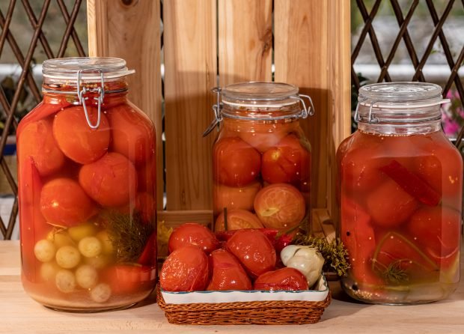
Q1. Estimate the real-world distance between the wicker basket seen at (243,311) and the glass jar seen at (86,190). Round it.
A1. 0.2 meters or so.

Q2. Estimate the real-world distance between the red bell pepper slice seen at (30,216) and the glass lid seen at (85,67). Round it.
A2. 0.2 meters or so.

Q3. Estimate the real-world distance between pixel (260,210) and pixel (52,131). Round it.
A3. 0.3 meters or so.

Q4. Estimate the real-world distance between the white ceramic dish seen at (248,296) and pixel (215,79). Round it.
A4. 0.4 meters or so.

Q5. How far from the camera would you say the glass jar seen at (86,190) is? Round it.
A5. Estimated at 1.3 meters.

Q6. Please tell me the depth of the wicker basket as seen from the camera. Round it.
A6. Estimated at 1.2 meters.

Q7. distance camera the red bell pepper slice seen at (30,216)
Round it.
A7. Depth: 1.3 meters.

